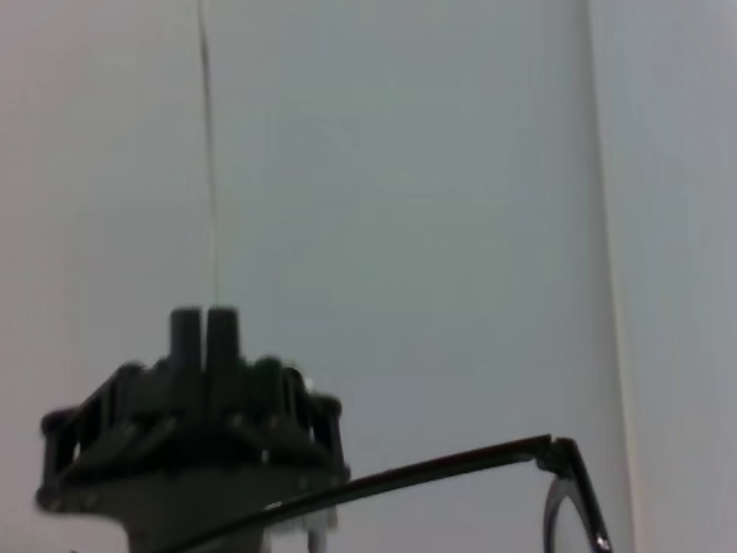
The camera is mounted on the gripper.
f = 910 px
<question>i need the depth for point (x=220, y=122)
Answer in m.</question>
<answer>0.807</answer>
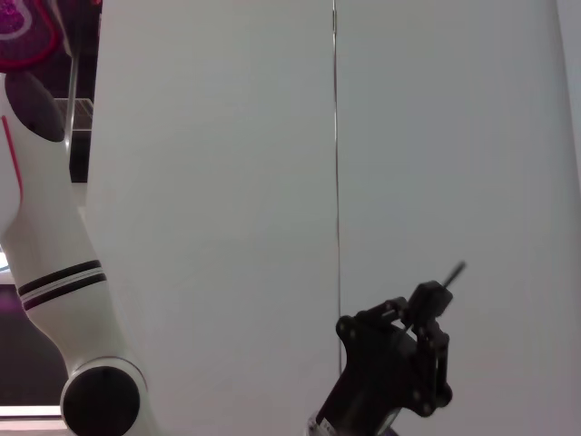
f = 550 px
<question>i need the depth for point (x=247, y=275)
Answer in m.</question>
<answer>0.837</answer>
